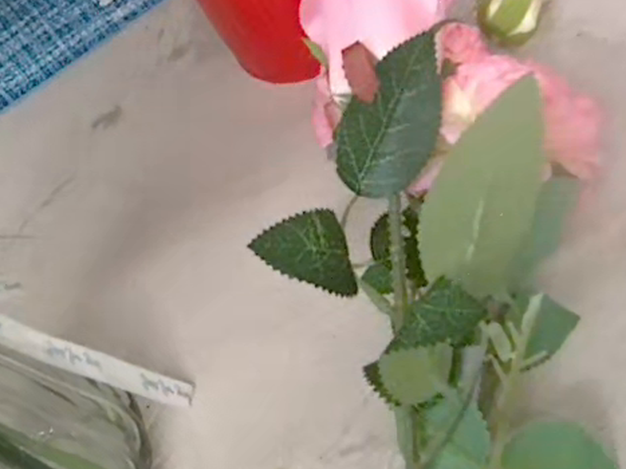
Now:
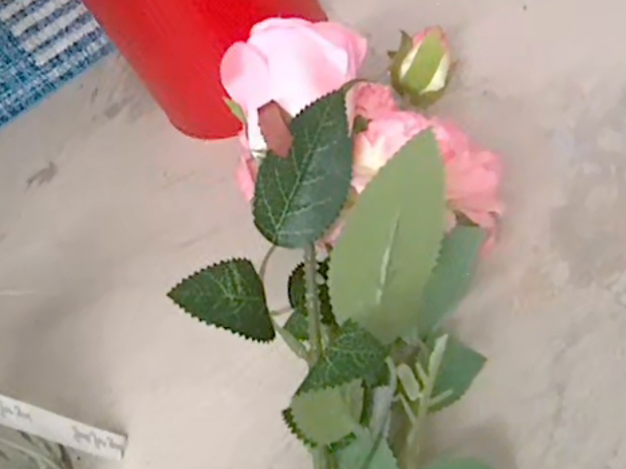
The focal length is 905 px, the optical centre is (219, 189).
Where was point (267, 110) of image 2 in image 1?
[351, 52]
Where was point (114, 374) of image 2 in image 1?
[184, 322]
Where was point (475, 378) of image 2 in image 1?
[567, 338]
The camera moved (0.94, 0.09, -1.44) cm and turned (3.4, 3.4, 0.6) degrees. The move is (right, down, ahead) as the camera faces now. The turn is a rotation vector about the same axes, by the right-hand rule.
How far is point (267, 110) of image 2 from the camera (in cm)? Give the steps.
Match in image 1: (351, 52)
Lens distortion: small, but non-square pixels can throw off triangulation
Depth by eye ≈ 33.7 cm
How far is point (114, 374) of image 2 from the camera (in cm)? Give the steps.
Match in image 1: (184, 322)
Lens distortion: small, but non-square pixels can throw off triangulation
Depth by eye ≈ 43.6 cm
